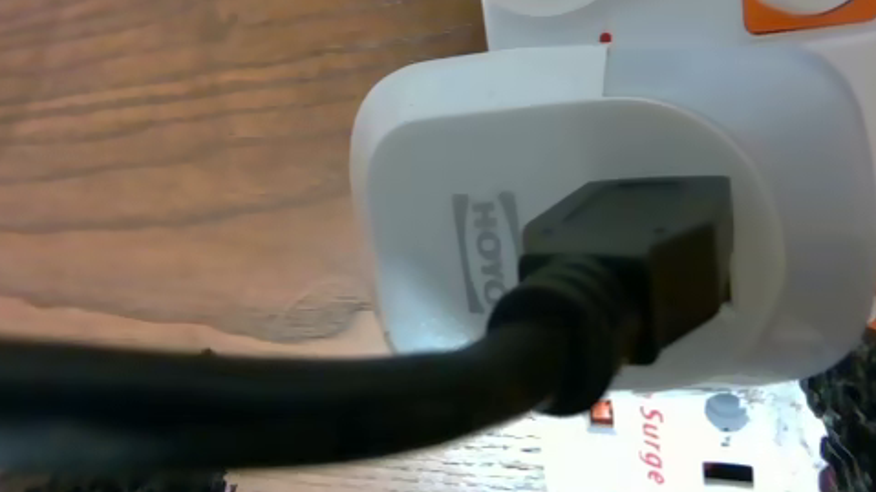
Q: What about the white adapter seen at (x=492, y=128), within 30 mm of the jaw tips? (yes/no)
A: no
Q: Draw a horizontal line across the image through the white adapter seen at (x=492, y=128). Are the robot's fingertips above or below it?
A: below
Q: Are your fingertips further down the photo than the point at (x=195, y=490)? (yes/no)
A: no
